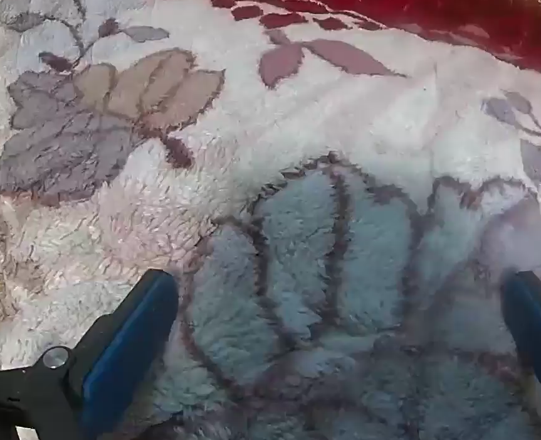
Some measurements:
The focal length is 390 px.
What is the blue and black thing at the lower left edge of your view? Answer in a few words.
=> One of my gripper's fingers
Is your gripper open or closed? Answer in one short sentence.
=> My gripper is open.
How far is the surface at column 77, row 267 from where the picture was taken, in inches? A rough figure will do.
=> 5 inches
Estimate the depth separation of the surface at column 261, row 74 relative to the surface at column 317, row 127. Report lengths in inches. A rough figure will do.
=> 1 inch
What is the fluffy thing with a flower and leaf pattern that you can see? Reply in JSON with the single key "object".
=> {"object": "plush blanket"}
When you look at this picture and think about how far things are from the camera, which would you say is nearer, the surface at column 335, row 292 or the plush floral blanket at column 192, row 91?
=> the surface at column 335, row 292
